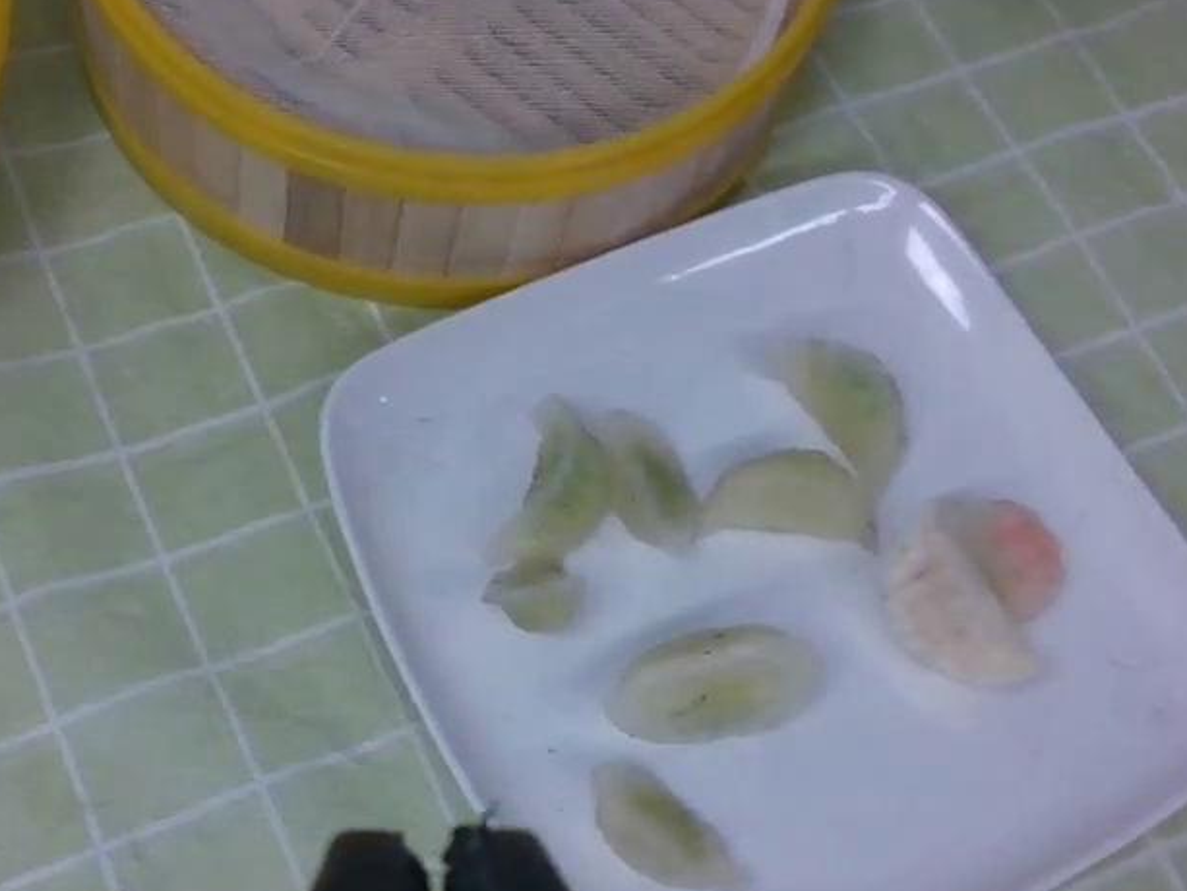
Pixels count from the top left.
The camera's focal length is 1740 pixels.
Input: Is it a mistake to try to cover the white dumpling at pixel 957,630 with a cloth cut exactly to the outline of the plate at pixel 930,798?
(A) no
(B) yes
Output: A
Input: Suppose you set the white dumpling and the plate at pixel 930,798 one over the other. Which one could fully conceal the other beneath it, the plate at pixel 930,798 or the white dumpling?
(A) the white dumpling
(B) the plate
Output: B
